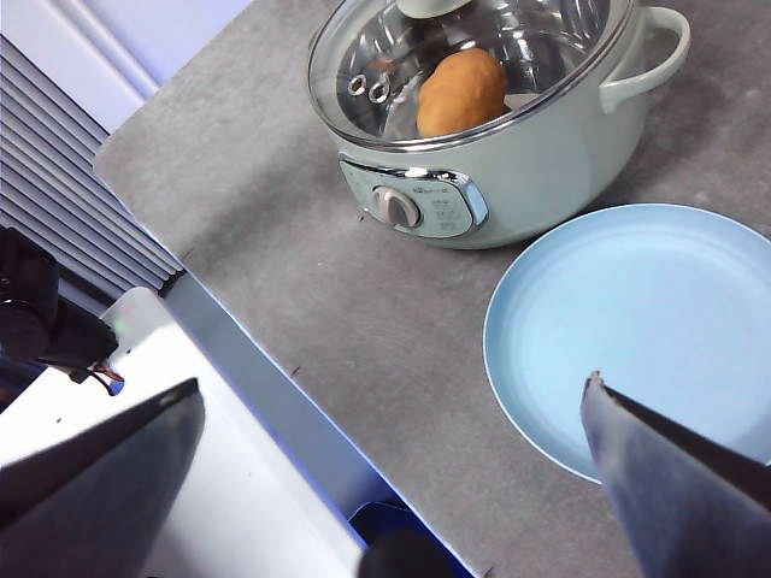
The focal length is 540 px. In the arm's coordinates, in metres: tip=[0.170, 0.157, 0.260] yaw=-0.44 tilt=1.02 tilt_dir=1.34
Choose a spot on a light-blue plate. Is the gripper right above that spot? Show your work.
Light-blue plate: pixel (648, 295)
Where the gripper would land: (524, 557)
Error right in the picture ≈ 0.108 m
Error up in the picture ≈ 0.156 m
Picture right, in the arm's axes = (cos(yaw), sin(yaw)) = (cos(-0.44), sin(-0.44)) = (0.905, -0.426)
Picture up, in the arm's axes = (-sin(yaw), cos(yaw)) = (0.426, 0.905)
Move = error right · picture right + error up · picture up = 0.108 · (0.905, -0.426) + 0.156 · (0.426, 0.905) = (0.164, 0.095) m
Target = tip + move = (0.170, 0.157) + (0.164, 0.095) = (0.334, 0.252) m
Distance to move = √(0.164² + 0.095²) = 0.190 m
Lined up (within 0.02 m)? 0.190 ≥ 0.02, so no
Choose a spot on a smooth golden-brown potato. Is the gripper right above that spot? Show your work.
Smooth golden-brown potato: pixel (461, 96)
Where the gripper would land: (524, 557)
Error right in the picture ≈ 0.008 m (measured parallel to the ground, though from here the point appears left of the landing spot)
Error up in the picture ≈ 0.287 m
Picture right, in the arm's axes = (cos(yaw), sin(yaw)) = (cos(-0.44), sin(-0.44)) = (0.905, -0.426)
Picture up, in the arm's axes = (-sin(yaw), cos(yaw)) = (0.426, 0.905)
Move = error right · picture right + error up · picture up = 0.008 · (0.905, -0.426) + 0.287 · (0.426, 0.905) = (0.130, 0.256) m
Target = tip + move = (0.170, 0.157) + (0.130, 0.256) = (0.300, 0.413) m
Distance to move = √(0.130² + 0.256²) = 0.287 m
Lined up (within 0.02 m)? 0.287 ≥ 0.02, so no
